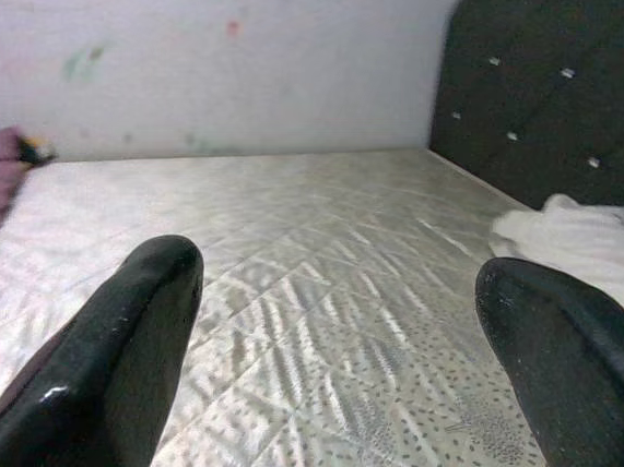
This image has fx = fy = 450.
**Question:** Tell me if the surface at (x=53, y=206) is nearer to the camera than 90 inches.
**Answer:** Yep.

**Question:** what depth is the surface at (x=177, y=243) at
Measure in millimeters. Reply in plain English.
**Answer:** The camera sees the surface at (x=177, y=243) at a depth of 96 millimeters.

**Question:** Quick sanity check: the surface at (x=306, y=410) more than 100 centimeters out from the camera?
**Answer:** Nope.

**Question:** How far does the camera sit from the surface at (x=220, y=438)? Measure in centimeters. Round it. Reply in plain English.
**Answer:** From the viewpoint of this photo, the surface at (x=220, y=438) is 51 centimeters away.

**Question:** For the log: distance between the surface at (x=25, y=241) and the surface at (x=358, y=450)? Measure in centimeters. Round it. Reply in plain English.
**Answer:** Straight-line distance, the surface at (x=25, y=241) to the surface at (x=358, y=450): 77 centimeters.

